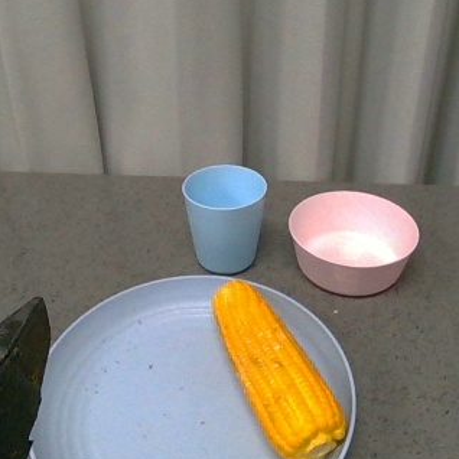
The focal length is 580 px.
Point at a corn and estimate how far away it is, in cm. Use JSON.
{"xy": [296, 407], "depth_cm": 36.1}
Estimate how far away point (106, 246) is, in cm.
59.1
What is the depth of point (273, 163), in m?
0.71
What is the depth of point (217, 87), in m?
0.65
